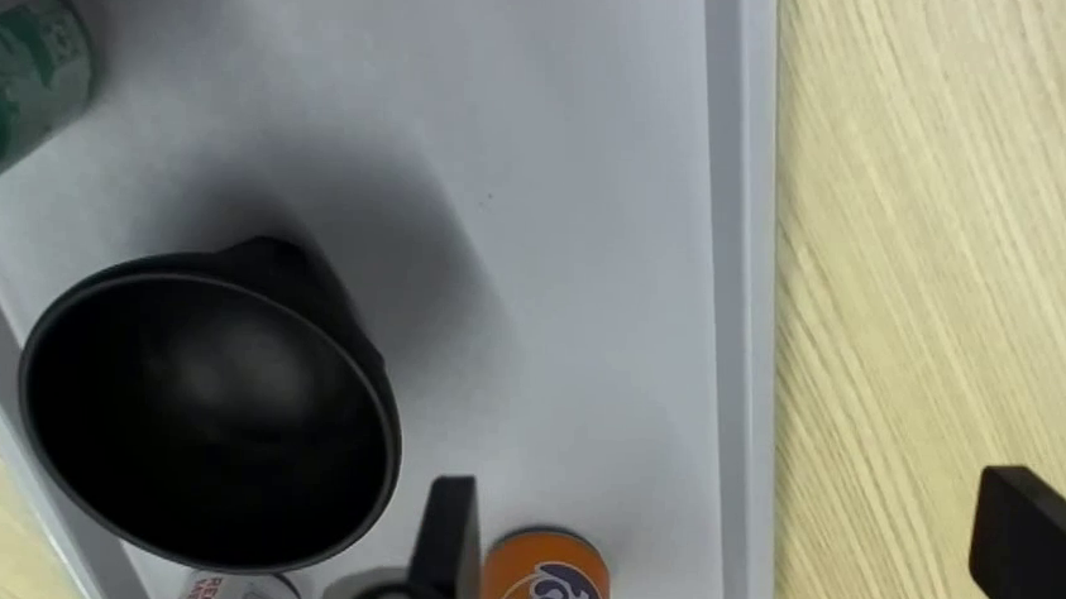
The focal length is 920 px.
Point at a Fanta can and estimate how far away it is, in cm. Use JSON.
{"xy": [548, 580], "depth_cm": 37.0}
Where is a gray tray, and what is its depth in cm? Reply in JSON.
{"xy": [497, 119], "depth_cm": 30.2}
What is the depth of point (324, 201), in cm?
32.0
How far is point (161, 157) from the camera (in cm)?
31.3
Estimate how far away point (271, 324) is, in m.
0.328
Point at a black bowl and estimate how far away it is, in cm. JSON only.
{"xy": [210, 416], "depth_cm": 34.8}
